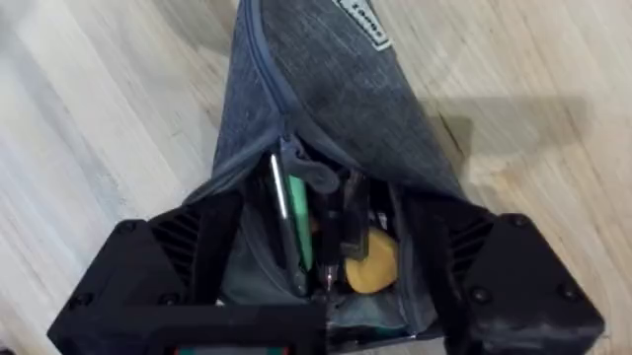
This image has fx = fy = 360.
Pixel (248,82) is 8.3 centimetres above the table.
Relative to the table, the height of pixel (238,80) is 7.7 centimetres.
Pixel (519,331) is 14.6 centimetres above the table.
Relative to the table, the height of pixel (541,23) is 0.0 centimetres.
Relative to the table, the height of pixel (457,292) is 13.7 centimetres.
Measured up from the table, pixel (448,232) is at 11.2 centimetres.
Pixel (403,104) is 8.0 centimetres above the table.
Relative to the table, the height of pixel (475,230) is 11.1 centimetres.
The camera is 24.4 centimetres above the table.
